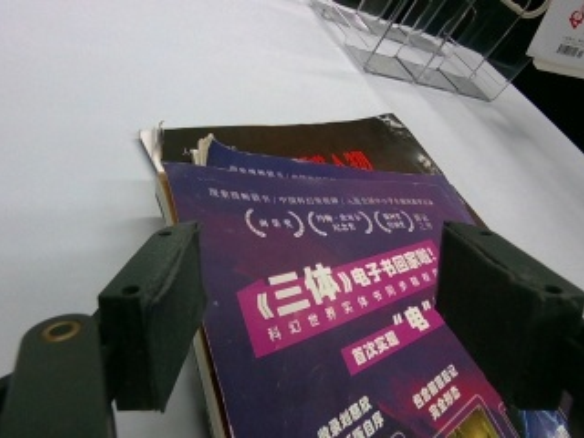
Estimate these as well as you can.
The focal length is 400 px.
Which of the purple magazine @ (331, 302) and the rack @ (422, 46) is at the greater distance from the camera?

The rack

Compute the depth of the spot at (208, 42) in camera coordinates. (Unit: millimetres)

292 millimetres

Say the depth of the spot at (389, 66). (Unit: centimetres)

42.5 centimetres

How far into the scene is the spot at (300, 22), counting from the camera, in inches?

15.7 inches

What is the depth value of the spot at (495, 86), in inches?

20.5 inches

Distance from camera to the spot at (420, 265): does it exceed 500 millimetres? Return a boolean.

False

